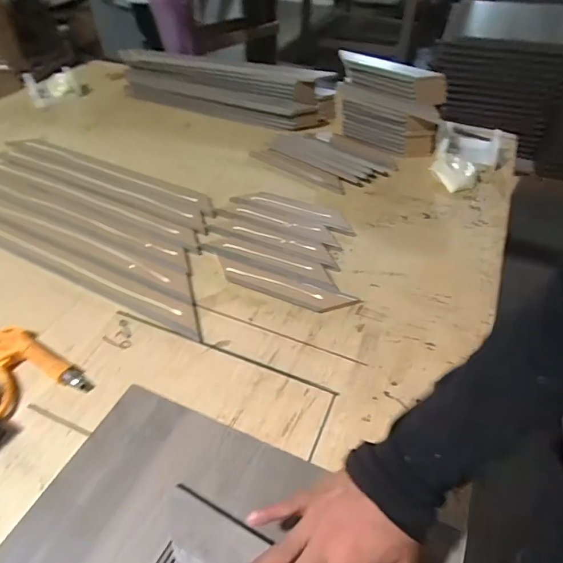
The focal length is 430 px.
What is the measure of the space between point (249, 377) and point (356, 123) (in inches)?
24.30

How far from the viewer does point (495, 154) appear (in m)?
0.907

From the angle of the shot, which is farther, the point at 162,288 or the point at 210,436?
the point at 162,288

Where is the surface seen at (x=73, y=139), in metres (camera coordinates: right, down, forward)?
(-0.415, -0.285, 0.862)

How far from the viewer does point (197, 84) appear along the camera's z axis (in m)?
0.943

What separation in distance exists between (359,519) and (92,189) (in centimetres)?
67.3

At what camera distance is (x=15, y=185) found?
757mm

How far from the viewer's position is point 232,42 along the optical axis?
93.64 inches

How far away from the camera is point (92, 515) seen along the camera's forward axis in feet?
1.258

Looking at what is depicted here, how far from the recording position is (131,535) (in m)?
0.371

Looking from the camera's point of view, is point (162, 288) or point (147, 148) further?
point (147, 148)

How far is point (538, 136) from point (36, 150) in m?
2.462

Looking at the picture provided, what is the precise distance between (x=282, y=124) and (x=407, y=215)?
1.220 feet

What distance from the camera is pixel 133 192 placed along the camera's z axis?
2.475 ft

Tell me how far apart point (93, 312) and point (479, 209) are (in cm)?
64.3

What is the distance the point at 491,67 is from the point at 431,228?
1693 mm

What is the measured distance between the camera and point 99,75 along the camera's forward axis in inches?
44.37

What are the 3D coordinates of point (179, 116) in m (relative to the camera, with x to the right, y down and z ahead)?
(-0.232, -0.376, 0.982)

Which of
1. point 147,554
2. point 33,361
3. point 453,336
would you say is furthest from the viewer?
point 453,336

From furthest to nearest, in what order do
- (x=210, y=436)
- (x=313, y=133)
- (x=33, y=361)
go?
(x=313, y=133)
(x=33, y=361)
(x=210, y=436)

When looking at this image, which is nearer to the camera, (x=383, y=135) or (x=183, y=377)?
(x=183, y=377)

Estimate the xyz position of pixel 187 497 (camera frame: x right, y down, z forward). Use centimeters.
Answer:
(-8.5, 19.6, 39.2)

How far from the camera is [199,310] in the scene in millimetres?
575
